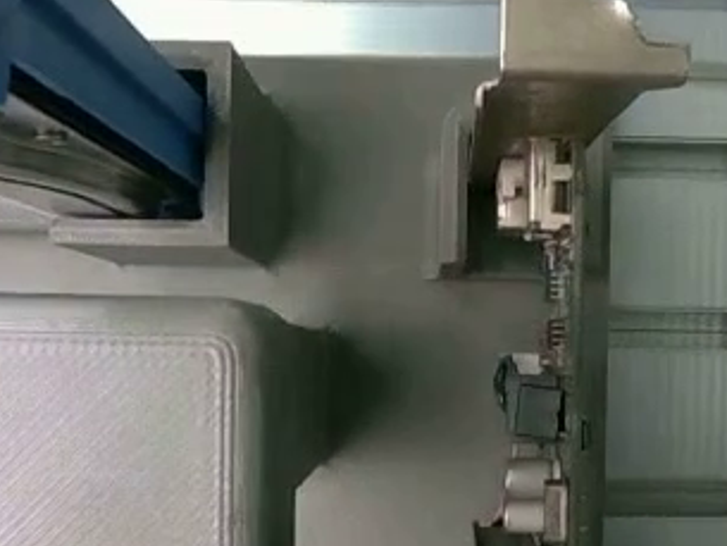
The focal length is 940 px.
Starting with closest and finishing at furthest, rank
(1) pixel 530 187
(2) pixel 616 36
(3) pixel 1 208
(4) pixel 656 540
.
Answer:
(2) pixel 616 36 < (1) pixel 530 187 < (3) pixel 1 208 < (4) pixel 656 540

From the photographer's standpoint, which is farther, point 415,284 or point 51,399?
point 415,284

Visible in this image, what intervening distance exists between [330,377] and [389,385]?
1.4 cm

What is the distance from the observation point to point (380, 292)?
215 mm

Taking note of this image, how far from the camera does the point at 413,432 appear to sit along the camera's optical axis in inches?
8.36

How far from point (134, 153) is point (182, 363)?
8.3cm

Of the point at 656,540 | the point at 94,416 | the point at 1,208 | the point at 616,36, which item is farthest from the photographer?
the point at 656,540

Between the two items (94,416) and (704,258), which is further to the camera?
(704,258)

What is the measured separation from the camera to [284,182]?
21.6 centimetres

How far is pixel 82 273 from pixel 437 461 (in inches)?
3.56

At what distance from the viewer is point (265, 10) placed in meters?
0.227

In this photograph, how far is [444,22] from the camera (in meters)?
0.223

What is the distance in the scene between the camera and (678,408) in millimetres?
212

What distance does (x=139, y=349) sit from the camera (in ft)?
0.243

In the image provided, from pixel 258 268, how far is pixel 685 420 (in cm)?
10.4

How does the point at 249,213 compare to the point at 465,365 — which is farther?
the point at 465,365

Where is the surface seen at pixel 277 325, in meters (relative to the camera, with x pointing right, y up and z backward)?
(-0.007, -0.005, -0.082)

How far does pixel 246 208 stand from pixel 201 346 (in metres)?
0.118

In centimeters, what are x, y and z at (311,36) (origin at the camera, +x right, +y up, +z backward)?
(-1.2, 5.4, -22.6)

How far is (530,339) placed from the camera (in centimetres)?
21.2

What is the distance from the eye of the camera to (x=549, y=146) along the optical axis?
139 millimetres

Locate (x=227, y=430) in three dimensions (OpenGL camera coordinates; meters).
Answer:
(-0.010, -0.012, -0.074)

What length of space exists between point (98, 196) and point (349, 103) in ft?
0.249
